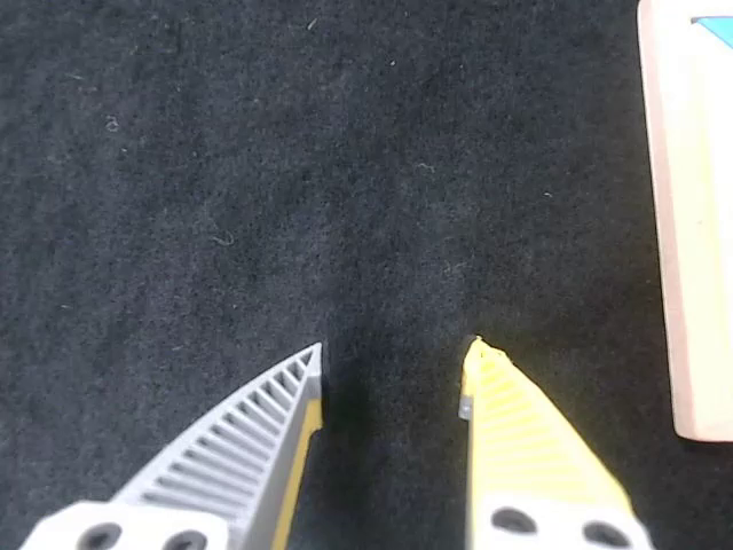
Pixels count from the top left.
More than 90 millimeters between the camera and the spot at (x=231, y=103)? Yes or no? -> Yes.
distance camera the spot at (x=383, y=392)
(Unit: mm) -> The camera is 138 millimeters from the spot at (x=383, y=392).
how far apart the spot at (x=231, y=103) and the spot at (x=203, y=480)
(Unit: mm) -> Around 105 millimeters, point to point.
Which is nearer to us in this shot, the spot at (x=513, y=423) or the spot at (x=706, y=461)? -> The spot at (x=513, y=423), by the look of it.
The spot at (x=513, y=423) and the spot at (x=718, y=359): distance? (Unit: mm) -> Around 67 millimeters.
If you measured from the camera, would the spot at (x=203, y=480) or the spot at (x=198, y=38) be closer? -> I'd say the spot at (x=203, y=480).
Tell me the distance from the viewpoint to the spot at (x=718, y=359). (Unit: mm) -> It's about 127 millimeters away.
Next, the distance between the spot at (x=198, y=38) and the spot at (x=706, y=461). (Unit: mm) -> Estimated: 179 millimeters.
